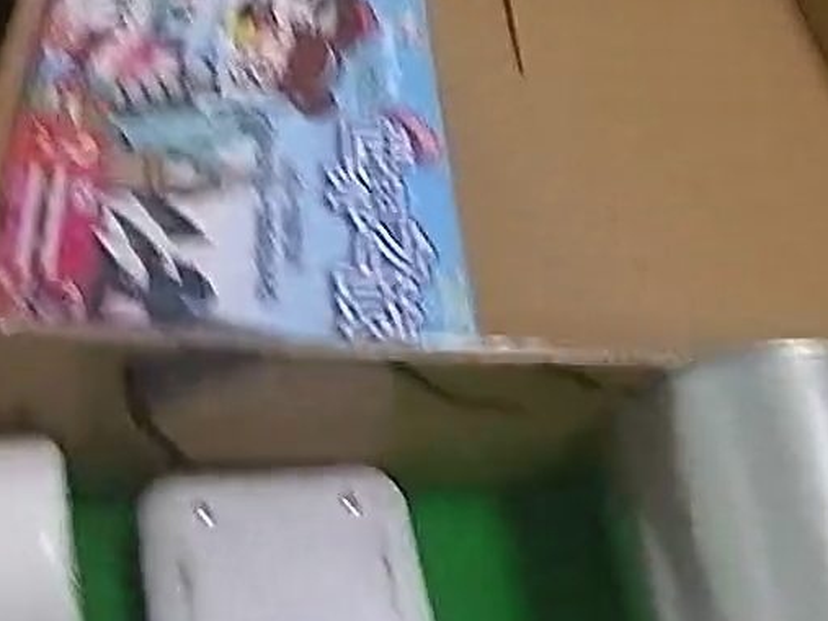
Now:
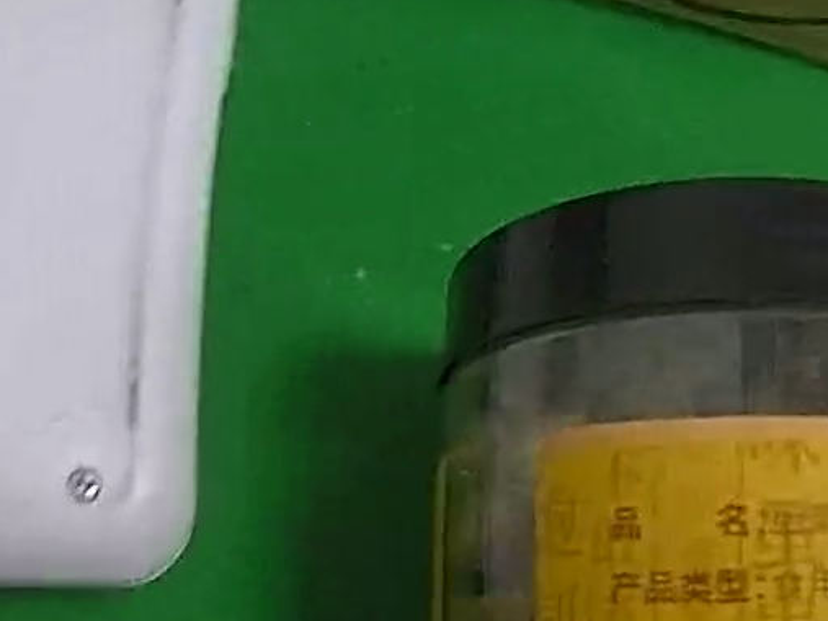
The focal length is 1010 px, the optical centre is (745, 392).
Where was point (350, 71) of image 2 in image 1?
[490, 585]
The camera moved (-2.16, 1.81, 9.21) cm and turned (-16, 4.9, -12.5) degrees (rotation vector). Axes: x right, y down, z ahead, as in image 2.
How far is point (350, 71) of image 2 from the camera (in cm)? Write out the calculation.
In image 1: (490, 585)
Lens distortion: too large to triangulate
Estimated depth ≈ 16.2 cm
